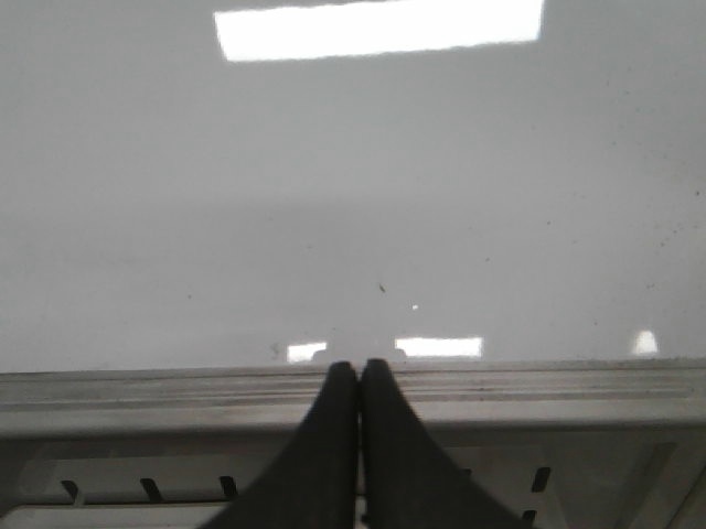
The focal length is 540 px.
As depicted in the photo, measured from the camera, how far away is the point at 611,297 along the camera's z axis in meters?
0.189

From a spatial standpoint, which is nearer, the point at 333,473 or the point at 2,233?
the point at 333,473

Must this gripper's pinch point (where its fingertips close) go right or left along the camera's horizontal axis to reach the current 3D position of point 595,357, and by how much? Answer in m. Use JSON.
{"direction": "right", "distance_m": 0.080}

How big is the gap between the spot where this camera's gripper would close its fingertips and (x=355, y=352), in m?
0.069

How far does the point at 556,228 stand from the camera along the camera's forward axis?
19.4 centimetres

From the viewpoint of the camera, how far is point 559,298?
18.9 cm

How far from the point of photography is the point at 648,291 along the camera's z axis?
0.189 meters

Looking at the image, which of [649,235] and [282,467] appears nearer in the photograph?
[282,467]

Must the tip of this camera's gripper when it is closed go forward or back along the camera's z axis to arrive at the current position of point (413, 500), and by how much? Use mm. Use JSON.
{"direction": "back", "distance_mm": 51}

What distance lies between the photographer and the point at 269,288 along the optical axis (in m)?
0.191

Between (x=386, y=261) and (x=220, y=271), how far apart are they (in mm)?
59

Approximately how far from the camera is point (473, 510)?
63 millimetres

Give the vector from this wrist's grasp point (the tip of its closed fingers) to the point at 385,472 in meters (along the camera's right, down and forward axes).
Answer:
(0.003, -0.002, -0.044)

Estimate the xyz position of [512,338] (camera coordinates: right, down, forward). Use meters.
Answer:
(0.053, 0.030, 0.186)

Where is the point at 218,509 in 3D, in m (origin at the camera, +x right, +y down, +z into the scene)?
(-0.050, 0.093, 0.197)

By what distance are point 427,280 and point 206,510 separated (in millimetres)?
116

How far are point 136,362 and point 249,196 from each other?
0.069 meters

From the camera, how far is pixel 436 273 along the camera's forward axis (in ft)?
0.626

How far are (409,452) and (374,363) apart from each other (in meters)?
0.030

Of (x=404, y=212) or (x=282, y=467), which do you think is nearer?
(x=282, y=467)

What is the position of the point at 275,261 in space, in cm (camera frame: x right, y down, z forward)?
(-2.9, 0.3, 19.3)

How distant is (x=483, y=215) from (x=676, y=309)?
0.073m

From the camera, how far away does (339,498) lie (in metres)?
0.067

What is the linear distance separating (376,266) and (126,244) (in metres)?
0.090

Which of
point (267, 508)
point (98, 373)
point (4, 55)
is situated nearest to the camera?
point (267, 508)

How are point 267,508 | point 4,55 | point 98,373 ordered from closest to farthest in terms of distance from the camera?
point 267,508, point 98,373, point 4,55

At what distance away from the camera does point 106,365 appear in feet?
0.612
